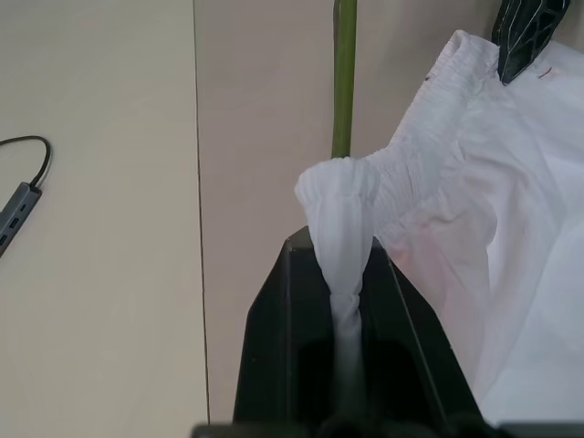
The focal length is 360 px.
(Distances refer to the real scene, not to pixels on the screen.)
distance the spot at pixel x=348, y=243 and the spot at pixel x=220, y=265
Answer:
0.212 m
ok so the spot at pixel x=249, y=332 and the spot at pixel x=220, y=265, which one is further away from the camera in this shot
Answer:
the spot at pixel x=220, y=265
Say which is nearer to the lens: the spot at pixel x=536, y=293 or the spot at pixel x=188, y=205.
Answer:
the spot at pixel x=536, y=293
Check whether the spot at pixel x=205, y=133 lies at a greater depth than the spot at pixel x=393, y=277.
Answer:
yep
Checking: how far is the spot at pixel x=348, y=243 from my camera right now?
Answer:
0.067 m
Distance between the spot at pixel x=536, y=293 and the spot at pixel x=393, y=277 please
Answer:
0.154 m
